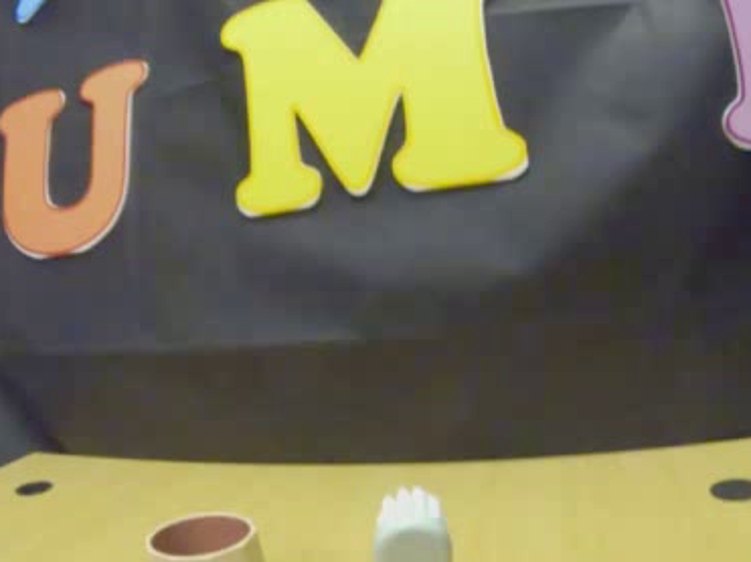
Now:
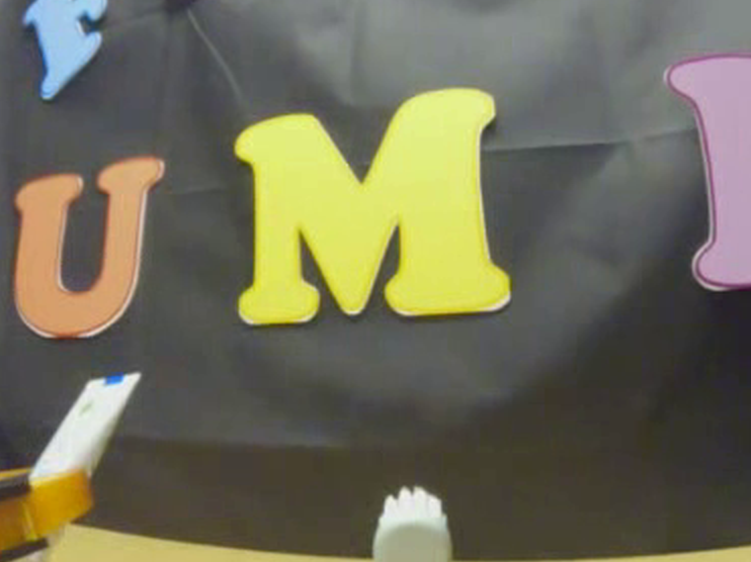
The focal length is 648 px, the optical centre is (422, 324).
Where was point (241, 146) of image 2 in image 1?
[228, 35]
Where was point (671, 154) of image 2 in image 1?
[689, 12]
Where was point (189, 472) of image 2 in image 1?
[196, 383]
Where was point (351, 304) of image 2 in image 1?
[356, 183]
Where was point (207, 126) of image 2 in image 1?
[190, 23]
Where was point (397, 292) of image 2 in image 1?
[405, 165]
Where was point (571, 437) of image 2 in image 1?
[604, 315]
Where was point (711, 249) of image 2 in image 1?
[740, 106]
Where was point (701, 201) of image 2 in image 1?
[726, 56]
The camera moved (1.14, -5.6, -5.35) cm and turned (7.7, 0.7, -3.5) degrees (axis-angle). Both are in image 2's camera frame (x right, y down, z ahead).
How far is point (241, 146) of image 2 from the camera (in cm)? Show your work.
Same point in image 1: (228, 35)
Lens distortion: too large to triangulate
Depth by eye ≈ 87.2 cm
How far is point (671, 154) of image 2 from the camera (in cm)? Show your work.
Same point in image 1: (689, 12)
Lens distortion: too large to triangulate
Depth by eye ≈ 67.8 cm
